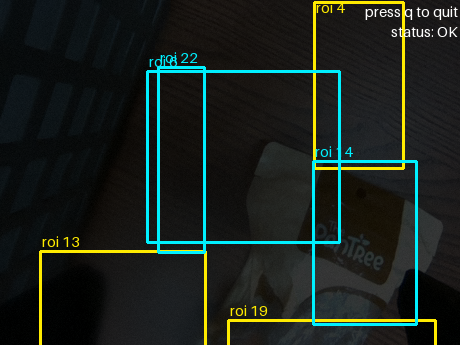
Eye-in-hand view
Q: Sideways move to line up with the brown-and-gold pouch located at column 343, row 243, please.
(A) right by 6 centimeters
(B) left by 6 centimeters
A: (A)
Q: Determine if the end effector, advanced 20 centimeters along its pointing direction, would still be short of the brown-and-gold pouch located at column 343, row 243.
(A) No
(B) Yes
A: (A)
